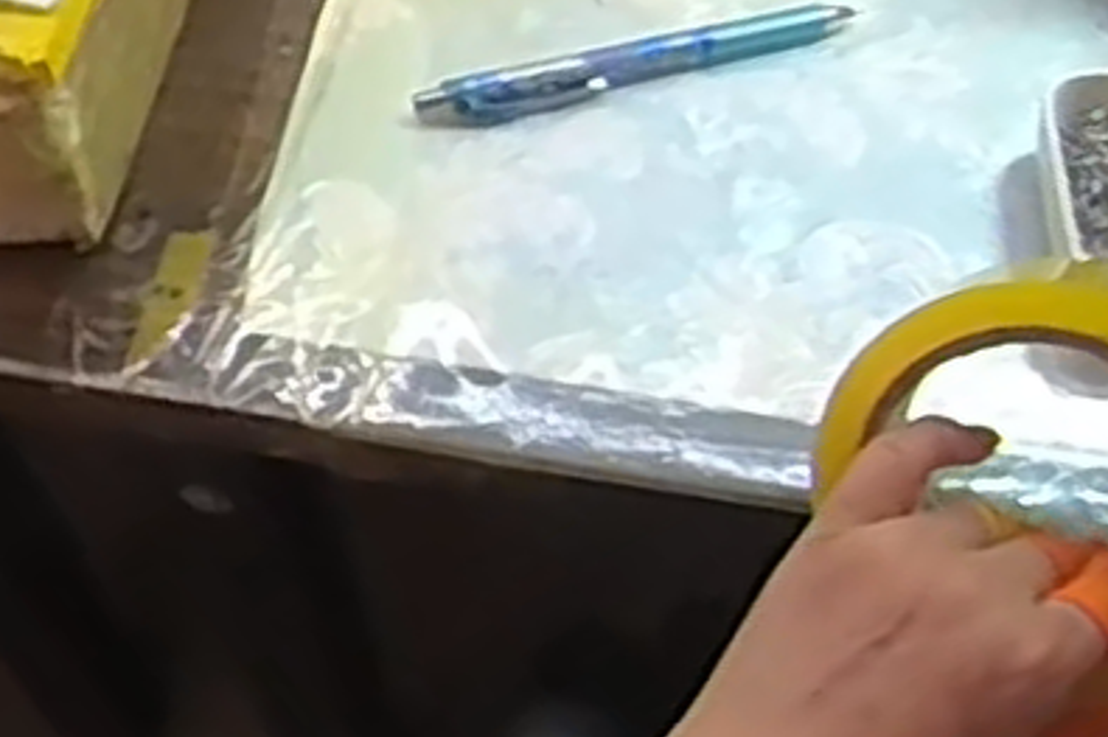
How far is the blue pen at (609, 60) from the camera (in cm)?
55.5
